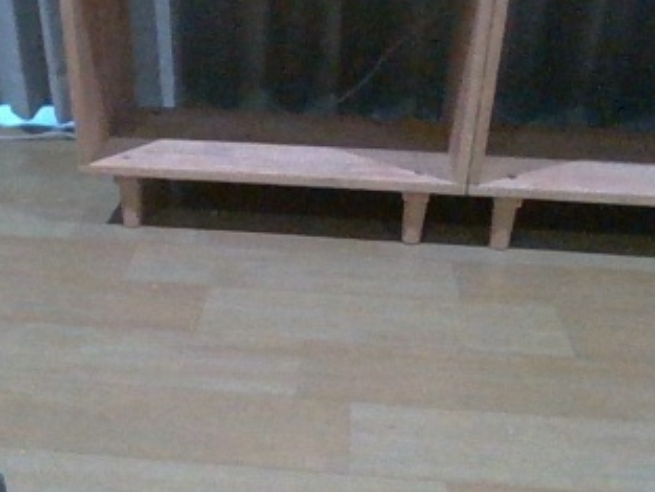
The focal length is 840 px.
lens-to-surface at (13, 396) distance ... 91.9 centimeters
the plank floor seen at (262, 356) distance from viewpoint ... 102.4 centimeters
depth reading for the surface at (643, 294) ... 123.0 centimeters
